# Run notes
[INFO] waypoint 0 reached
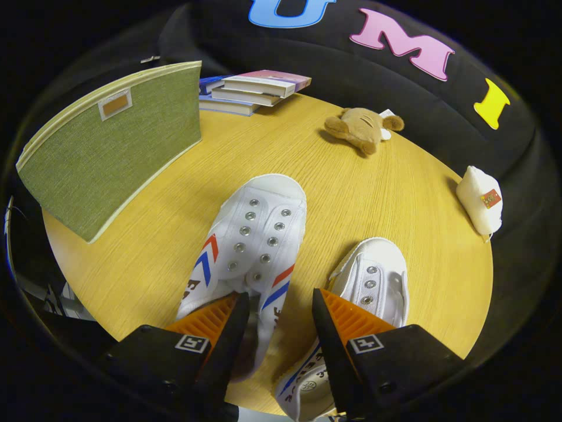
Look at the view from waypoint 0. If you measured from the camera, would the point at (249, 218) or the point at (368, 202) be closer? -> the point at (249, 218)
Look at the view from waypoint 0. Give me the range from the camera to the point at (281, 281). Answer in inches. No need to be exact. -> around 5 in
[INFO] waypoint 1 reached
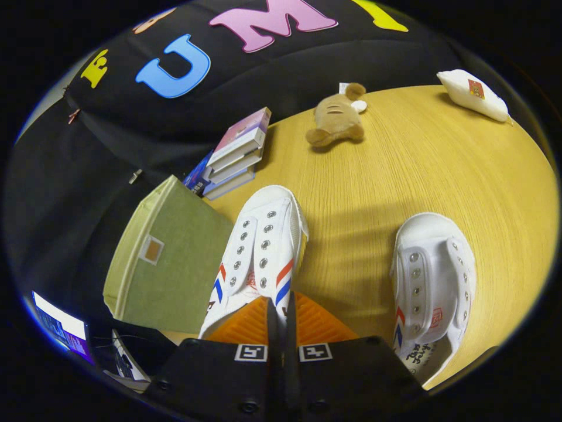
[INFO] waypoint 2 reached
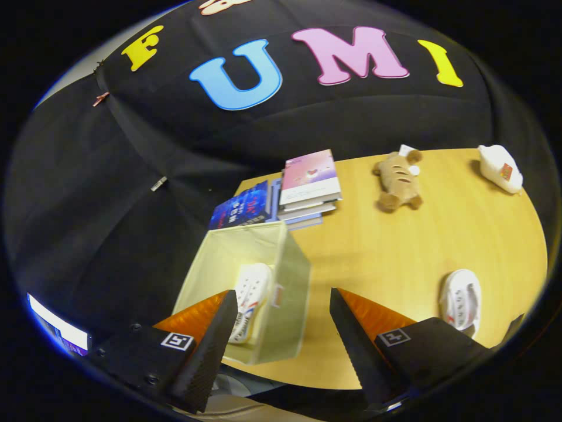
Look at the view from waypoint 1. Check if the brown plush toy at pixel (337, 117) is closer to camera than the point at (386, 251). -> no
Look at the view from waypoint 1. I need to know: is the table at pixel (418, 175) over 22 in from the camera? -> no
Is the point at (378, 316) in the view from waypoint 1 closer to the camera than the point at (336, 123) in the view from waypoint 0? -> yes
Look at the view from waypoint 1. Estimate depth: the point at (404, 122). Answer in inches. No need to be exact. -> around 12 in
